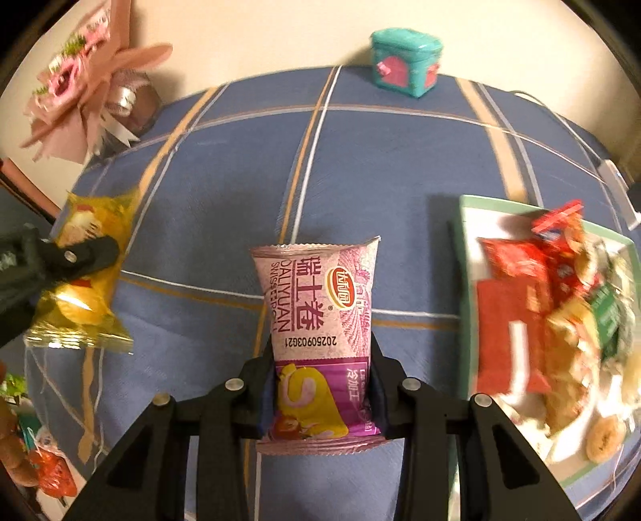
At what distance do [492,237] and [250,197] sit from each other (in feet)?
0.69

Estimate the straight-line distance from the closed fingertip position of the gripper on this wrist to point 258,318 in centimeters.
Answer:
6.1

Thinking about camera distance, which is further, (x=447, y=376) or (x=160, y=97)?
(x=160, y=97)

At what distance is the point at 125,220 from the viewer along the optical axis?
4.60 inches

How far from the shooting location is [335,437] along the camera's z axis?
3.04 inches

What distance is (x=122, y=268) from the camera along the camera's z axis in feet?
0.69

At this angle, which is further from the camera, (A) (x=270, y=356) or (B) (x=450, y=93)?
(B) (x=450, y=93)

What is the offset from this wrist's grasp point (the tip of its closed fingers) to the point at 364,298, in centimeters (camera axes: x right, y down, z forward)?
(1.7, -2.7, -3.3)

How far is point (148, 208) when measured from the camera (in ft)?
0.77

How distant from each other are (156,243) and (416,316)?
0.812 feet

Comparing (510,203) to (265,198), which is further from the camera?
(265,198)

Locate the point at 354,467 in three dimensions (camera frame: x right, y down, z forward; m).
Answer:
(0.023, 0.127, 0.125)

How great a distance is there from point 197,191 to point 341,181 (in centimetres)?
15.0

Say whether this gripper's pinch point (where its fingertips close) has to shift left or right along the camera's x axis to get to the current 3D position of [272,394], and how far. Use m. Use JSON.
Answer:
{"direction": "left", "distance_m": 0.018}

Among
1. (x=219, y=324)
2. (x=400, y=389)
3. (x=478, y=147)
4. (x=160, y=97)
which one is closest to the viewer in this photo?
(x=400, y=389)

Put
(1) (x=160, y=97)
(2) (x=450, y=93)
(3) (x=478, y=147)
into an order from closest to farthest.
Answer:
(3) (x=478, y=147), (2) (x=450, y=93), (1) (x=160, y=97)

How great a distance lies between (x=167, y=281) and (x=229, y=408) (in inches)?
6.89

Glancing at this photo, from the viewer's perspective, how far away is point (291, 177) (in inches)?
8.21

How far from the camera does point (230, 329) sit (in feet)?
0.56

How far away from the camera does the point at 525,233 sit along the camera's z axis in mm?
148

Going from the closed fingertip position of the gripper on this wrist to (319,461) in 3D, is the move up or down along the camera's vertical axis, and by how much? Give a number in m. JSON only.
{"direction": "down", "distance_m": 0.088}

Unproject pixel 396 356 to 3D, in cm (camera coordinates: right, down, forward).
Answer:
(5.0, 5.2, 14.8)

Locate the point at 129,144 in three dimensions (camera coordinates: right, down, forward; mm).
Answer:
(-343, -237, 296)

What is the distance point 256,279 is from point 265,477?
0.15m

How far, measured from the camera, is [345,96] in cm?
24.7

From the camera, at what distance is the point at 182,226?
212 millimetres

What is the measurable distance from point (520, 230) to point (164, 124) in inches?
20.86
